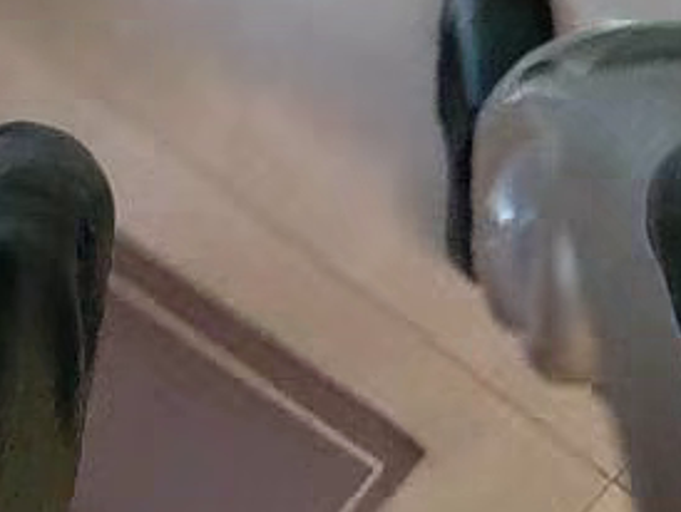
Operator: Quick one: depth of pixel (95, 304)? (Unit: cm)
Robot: 9.6
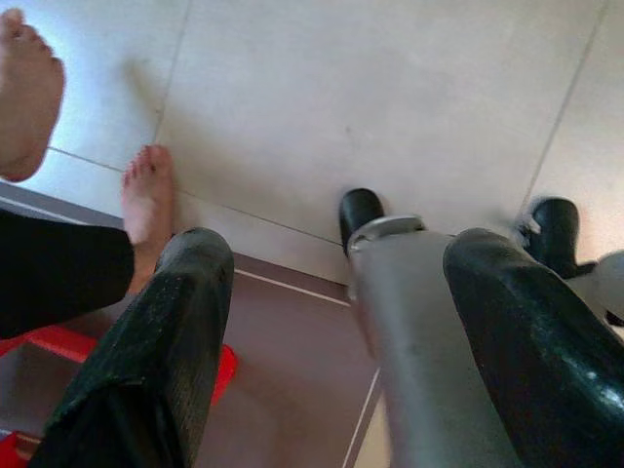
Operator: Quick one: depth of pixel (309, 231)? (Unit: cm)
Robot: 65.1
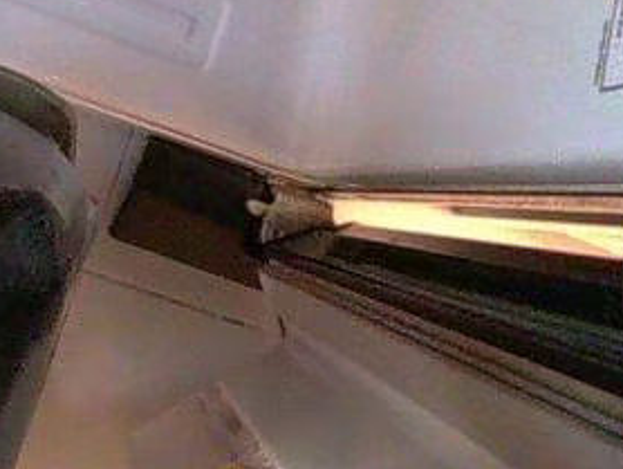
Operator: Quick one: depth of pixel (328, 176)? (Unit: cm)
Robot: 39.2
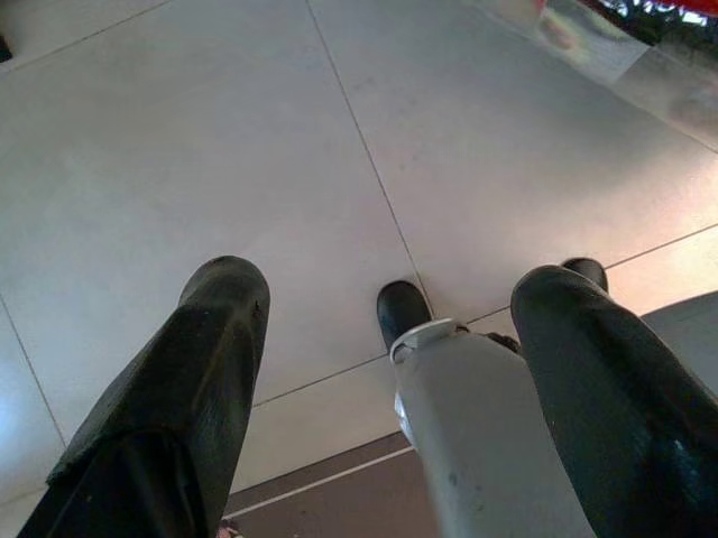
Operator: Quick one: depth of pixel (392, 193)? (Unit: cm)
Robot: 62.9
